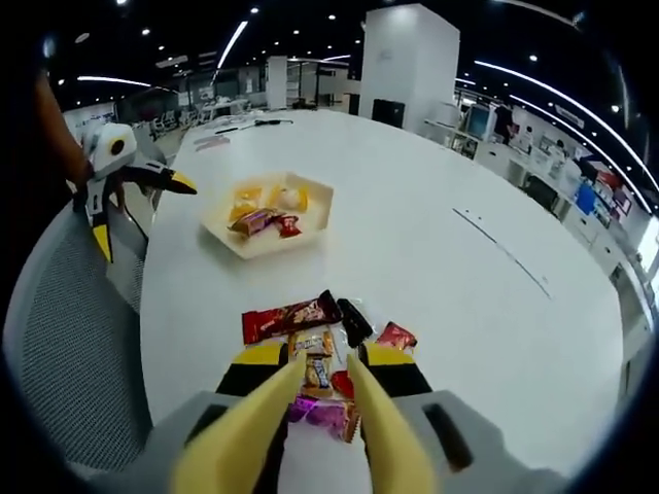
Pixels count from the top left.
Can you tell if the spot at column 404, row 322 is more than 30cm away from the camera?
no
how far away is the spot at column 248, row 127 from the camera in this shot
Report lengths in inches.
37.6in
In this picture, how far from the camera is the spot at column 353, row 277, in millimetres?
260mm
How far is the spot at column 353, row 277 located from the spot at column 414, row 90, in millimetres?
2918mm
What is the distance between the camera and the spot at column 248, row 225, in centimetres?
28.3cm
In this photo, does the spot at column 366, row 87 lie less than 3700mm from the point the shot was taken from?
yes
